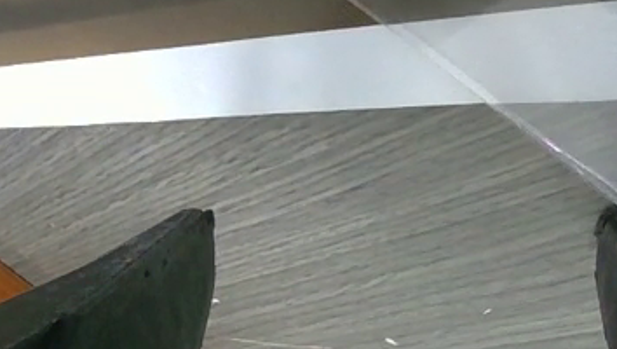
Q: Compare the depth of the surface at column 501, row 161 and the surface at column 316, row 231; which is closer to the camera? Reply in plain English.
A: From the camera's viewpoint, the closer of the surface at column 501, row 161 and the surface at column 316, row 231 is the surface at column 501, row 161.
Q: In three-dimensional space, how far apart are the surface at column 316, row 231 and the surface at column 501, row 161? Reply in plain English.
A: Straight-line distance, the surface at column 316, row 231 to the surface at column 501, row 161: 2.2 in.
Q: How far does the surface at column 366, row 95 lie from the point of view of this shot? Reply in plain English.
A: The photo places the surface at column 366, row 95 at a depth of 5.5 in.
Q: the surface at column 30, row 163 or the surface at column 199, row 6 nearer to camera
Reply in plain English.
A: Out of the surface at column 30, row 163 and the surface at column 199, row 6, closest to the camera is the surface at column 199, row 6.
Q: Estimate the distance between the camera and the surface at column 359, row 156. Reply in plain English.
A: In camera coordinates, the surface at column 359, row 156 has a depth of 6.3 in.
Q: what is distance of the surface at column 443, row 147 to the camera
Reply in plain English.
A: From the viewpoint of this photo, the surface at column 443, row 147 is 5.8 in away.
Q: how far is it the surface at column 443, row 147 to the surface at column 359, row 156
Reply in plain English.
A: Between the surface at column 443, row 147 and the surface at column 359, row 156, the distance is 0.8 in.
